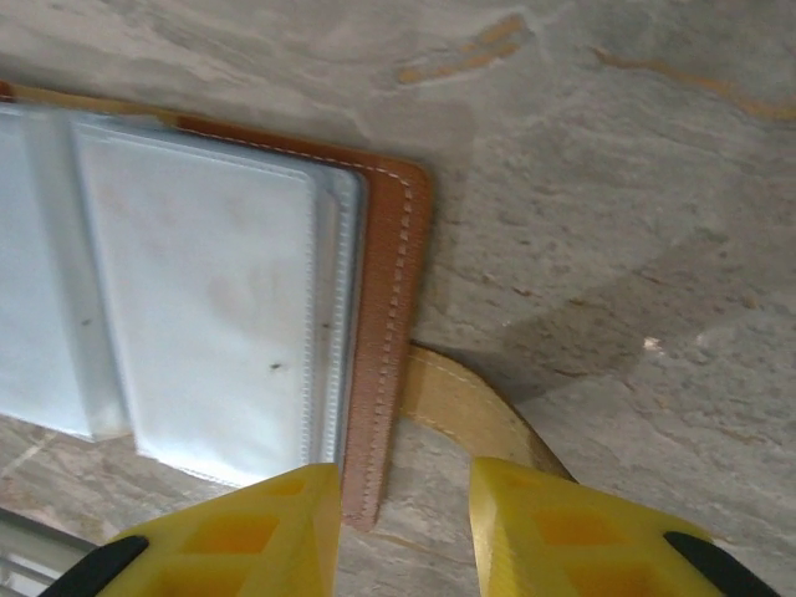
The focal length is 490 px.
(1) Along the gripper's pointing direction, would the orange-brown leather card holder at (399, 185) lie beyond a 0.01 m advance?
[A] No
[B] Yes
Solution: B
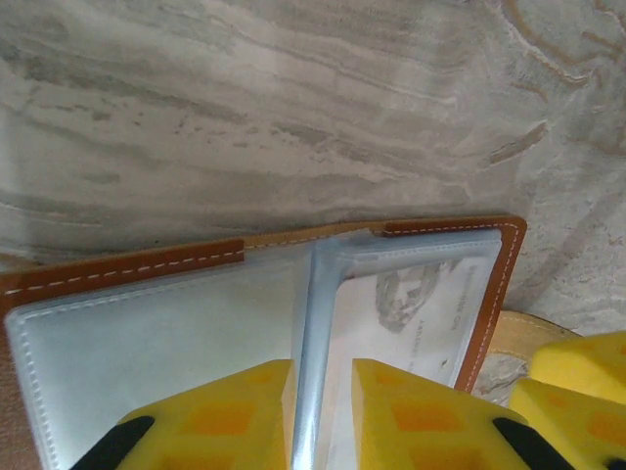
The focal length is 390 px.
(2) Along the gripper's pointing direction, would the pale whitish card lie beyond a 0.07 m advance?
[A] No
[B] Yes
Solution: A
